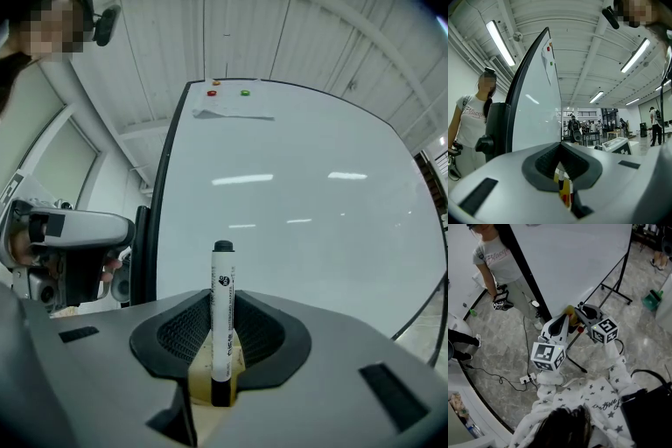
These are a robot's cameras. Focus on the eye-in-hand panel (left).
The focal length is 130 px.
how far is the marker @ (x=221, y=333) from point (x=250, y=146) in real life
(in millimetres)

301 mm

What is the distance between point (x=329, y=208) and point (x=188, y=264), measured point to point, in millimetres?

272 mm

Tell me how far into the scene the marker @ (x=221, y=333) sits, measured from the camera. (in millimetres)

90 mm

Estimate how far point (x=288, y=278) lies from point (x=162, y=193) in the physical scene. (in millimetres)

258 mm

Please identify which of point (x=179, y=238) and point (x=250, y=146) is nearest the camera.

point (x=179, y=238)

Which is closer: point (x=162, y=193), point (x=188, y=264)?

point (x=188, y=264)

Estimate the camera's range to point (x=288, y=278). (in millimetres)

188 mm

